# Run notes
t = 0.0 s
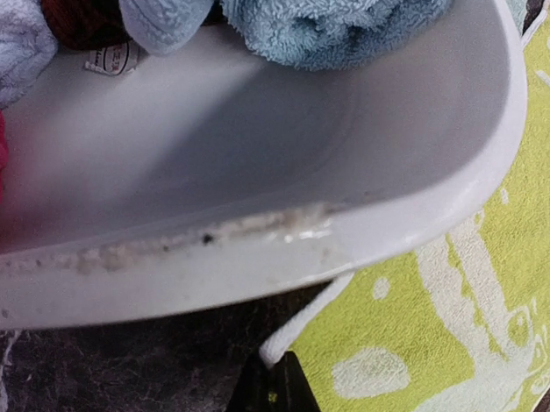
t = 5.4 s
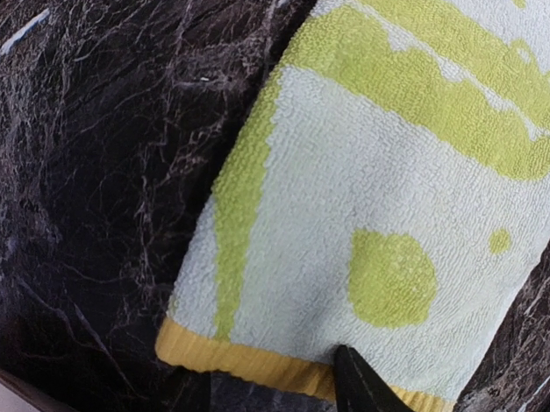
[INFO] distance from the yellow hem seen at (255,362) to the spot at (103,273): 6.1 centimeters
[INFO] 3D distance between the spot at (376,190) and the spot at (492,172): 4.6 centimeters
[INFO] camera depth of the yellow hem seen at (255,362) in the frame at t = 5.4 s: 9.1 centimeters
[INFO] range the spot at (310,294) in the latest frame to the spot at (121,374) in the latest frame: 8.5 centimeters
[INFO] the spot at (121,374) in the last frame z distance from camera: 9.9 centimeters
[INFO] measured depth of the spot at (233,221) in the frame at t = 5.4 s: 8.5 centimeters
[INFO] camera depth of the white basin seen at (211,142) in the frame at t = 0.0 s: 11.5 centimeters
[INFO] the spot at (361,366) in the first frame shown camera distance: 12.2 centimeters
